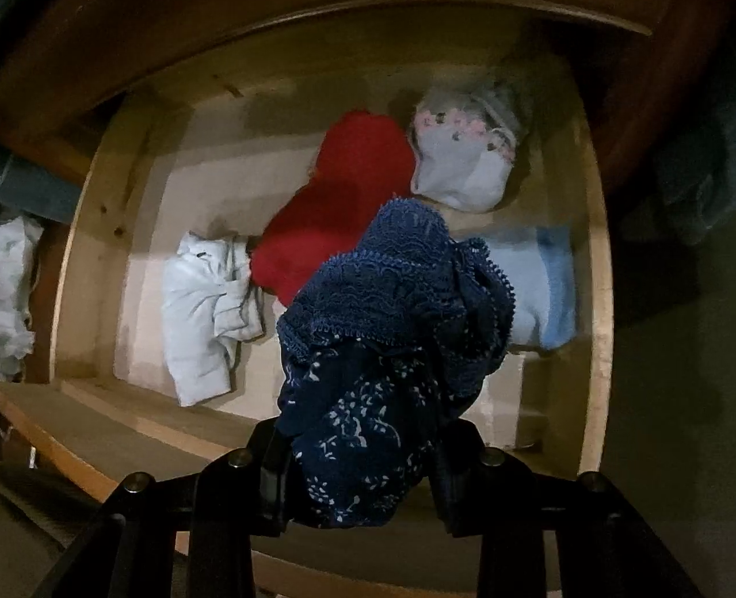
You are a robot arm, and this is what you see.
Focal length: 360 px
**Of the two, pixel (533, 247) and pixel (166, 160), which one is farther back?**
pixel (166, 160)

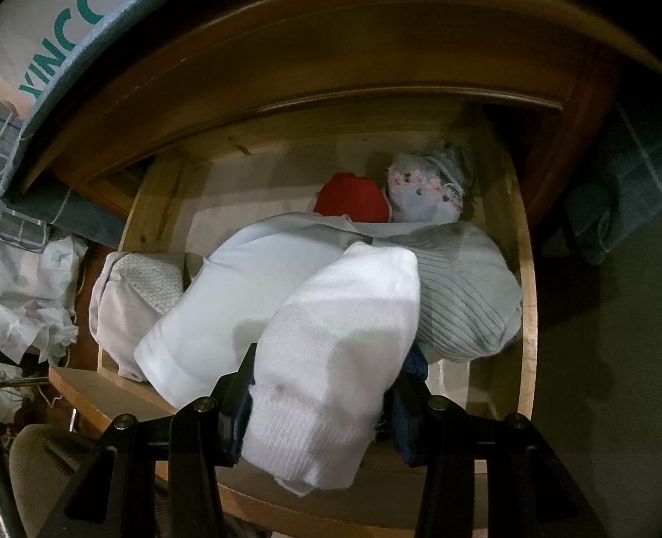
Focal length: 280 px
**Of the two, pixel (211, 179) and pixel (418, 147), which one is farther back?**
pixel (211, 179)

